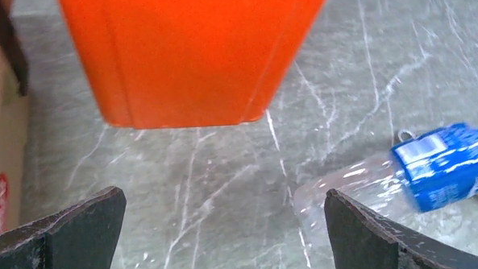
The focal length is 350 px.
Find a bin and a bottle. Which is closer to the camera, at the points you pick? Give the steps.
Bin: pixel (189, 26), depth ~ 31.9 cm
Bottle: pixel (438, 167), depth ~ 28.3 cm
Compare the depths: 28.3 < 31.9
Closer: bottle
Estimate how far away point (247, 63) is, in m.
0.379
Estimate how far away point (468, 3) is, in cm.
77.2
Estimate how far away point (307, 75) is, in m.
0.576
